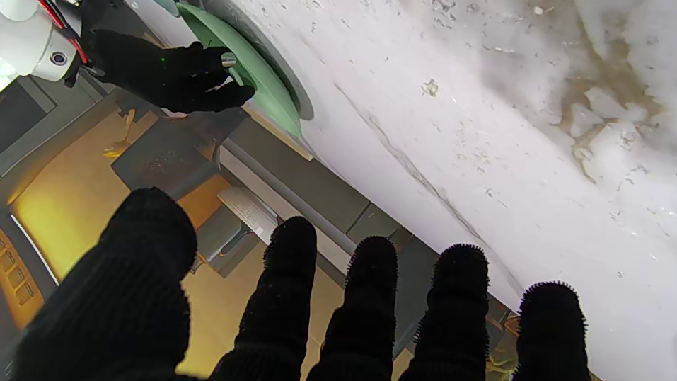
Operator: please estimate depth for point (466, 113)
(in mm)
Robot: 207 mm
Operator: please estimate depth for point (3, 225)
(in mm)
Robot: 740 mm
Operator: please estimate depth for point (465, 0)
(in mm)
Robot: 149 mm
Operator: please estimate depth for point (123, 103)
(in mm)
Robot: 804 mm
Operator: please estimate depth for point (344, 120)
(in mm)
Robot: 386 mm
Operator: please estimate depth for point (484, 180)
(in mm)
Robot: 247 mm
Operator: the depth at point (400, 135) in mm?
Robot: 298 mm
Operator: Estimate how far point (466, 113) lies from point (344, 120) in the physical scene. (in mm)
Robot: 191 mm
